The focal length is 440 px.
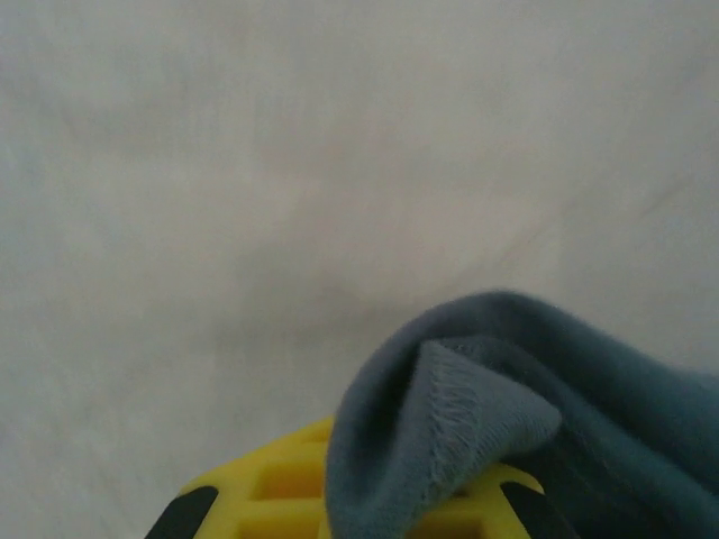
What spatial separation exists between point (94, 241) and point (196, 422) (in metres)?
0.091

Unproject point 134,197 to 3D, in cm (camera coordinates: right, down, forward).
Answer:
(-9.6, -3.2, 19.2)

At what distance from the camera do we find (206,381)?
198 mm

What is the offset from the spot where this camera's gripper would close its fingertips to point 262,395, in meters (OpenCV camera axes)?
(-0.043, 0.022, 0.110)

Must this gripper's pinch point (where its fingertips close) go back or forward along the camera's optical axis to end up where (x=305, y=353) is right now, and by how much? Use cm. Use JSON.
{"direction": "forward", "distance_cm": 11.3}

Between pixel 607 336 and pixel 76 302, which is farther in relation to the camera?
pixel 607 336

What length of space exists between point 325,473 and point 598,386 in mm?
198

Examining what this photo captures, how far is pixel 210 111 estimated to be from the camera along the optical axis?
7.77 inches

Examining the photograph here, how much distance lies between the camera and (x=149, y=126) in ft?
0.632

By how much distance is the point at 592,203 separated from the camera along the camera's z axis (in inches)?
9.21

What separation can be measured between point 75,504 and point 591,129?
30.7cm

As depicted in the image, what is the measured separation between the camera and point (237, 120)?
20.0 centimetres

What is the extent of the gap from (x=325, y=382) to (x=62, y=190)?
5.61 inches

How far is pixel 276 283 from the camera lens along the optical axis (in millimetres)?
204

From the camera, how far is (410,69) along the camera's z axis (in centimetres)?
21.5

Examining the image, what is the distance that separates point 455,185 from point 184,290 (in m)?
0.138

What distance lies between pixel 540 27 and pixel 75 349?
27.3 centimetres

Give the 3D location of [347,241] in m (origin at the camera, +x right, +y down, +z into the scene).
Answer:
(-0.003, -0.014, 0.209)

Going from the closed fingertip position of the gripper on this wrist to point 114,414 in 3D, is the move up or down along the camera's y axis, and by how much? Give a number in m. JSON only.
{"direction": "down", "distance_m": 0.028}

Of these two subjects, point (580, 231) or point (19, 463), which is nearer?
point (19, 463)

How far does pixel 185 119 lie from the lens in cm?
19.5

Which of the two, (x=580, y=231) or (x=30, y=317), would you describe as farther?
(x=580, y=231)

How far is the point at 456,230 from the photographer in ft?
0.721

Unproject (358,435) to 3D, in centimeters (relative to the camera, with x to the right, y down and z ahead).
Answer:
(0.1, 2.9, 7.9)

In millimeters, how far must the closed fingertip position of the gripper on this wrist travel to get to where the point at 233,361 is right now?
121
